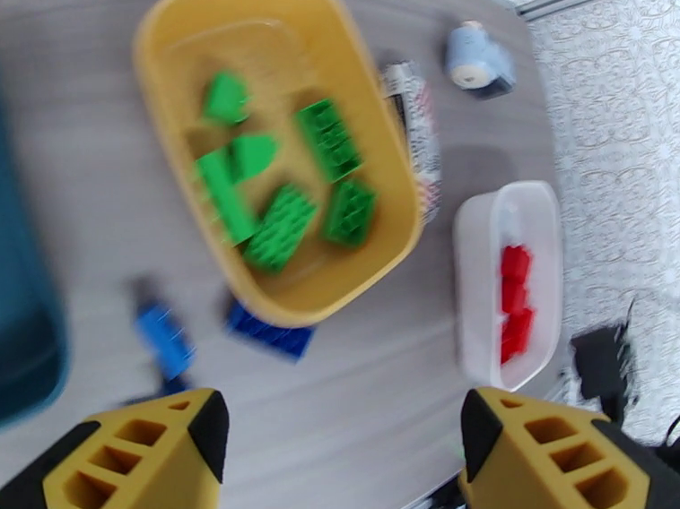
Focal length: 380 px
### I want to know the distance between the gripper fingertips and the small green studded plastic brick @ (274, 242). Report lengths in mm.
199

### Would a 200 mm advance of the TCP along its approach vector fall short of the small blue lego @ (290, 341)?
no

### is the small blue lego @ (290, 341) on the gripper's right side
no

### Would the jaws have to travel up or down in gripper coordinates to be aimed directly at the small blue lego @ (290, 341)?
down

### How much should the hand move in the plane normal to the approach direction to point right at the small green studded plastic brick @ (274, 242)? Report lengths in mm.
left: 43 and down: 48

